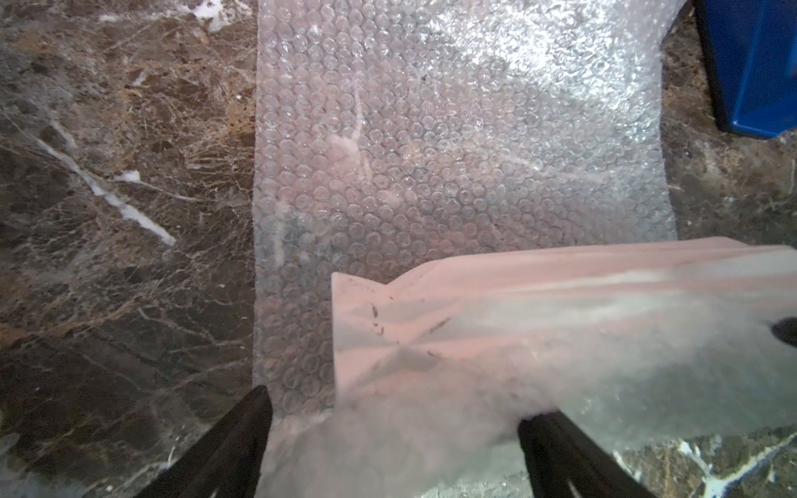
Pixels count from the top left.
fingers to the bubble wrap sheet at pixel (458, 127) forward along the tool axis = 14.6 cm.
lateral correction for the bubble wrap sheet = Right.
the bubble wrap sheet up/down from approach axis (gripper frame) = 6.7 cm up.
